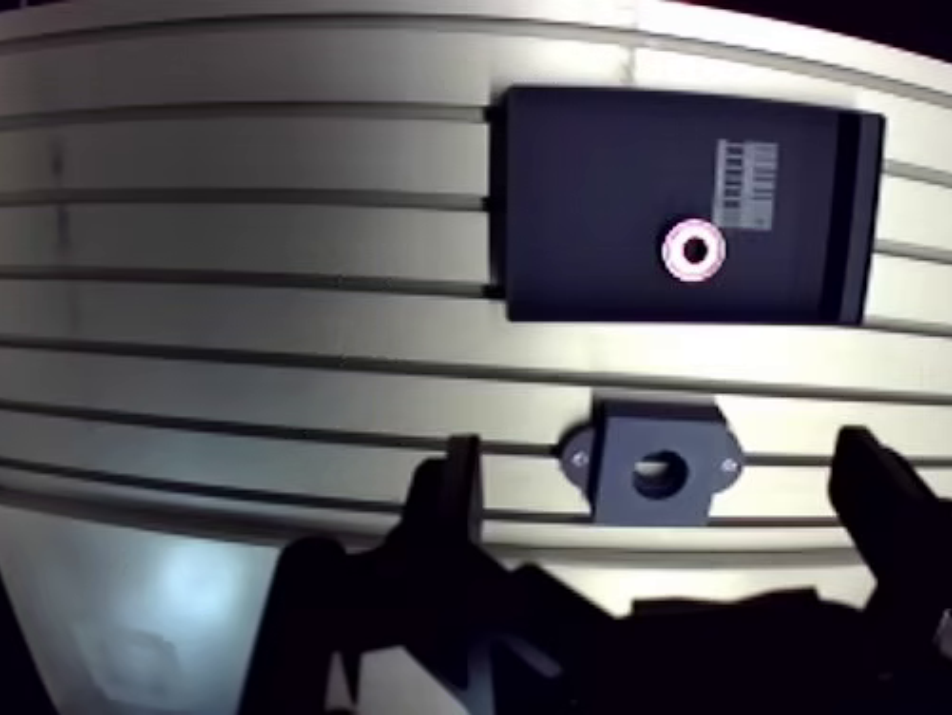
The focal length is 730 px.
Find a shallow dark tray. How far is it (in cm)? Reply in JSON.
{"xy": [586, 208], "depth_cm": 39.4}
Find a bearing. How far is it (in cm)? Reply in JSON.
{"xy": [694, 250], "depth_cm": 40.2}
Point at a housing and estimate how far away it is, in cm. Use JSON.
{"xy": [656, 466], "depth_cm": 46.1}
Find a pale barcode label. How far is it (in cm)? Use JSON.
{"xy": [747, 187], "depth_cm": 39.1}
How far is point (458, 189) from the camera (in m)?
0.393
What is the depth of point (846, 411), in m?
0.454
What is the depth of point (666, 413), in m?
0.432
